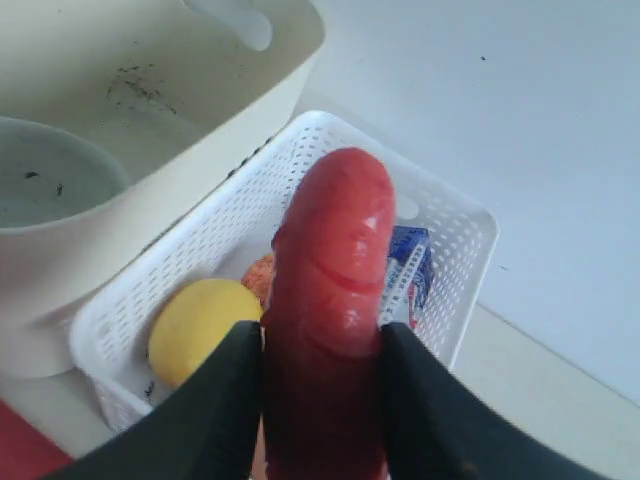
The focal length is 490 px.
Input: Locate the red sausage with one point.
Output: (334, 289)
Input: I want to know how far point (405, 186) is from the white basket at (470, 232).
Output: Approximately 2.0 inches.
